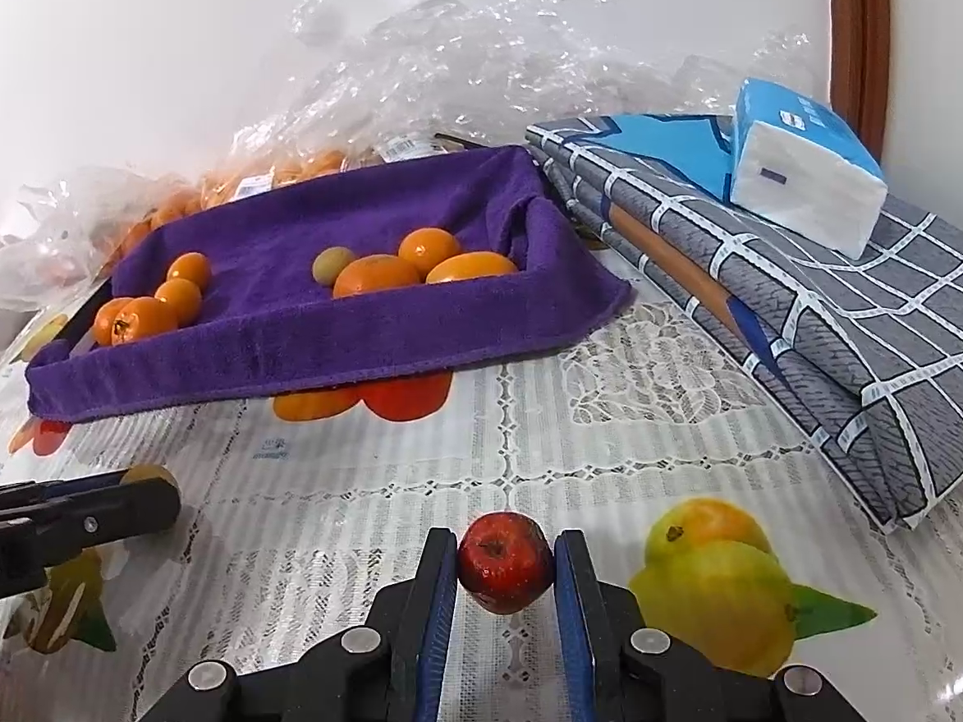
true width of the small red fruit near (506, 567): 2 centimeters
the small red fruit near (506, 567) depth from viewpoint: 11 centimeters
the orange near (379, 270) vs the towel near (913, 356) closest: the towel
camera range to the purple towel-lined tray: 20 centimeters
